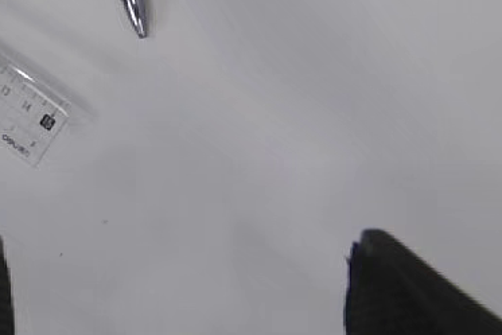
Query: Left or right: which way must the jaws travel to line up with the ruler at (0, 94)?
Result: left
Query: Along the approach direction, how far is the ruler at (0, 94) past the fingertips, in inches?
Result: 5.2 in
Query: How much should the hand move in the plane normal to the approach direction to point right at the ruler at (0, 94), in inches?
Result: left: 2.5 in / down: 0.9 in
